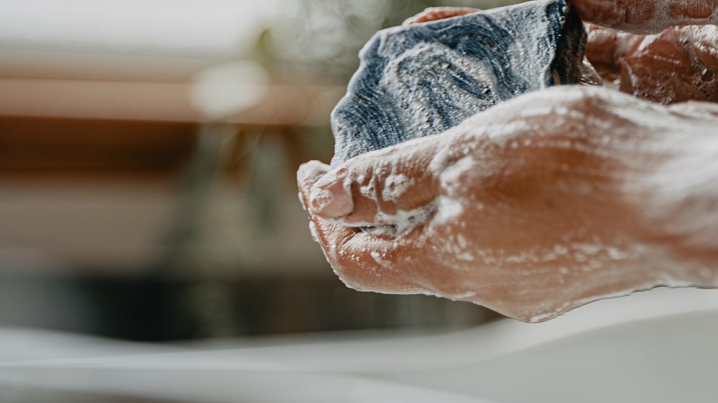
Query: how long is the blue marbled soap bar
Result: 3.3 inches
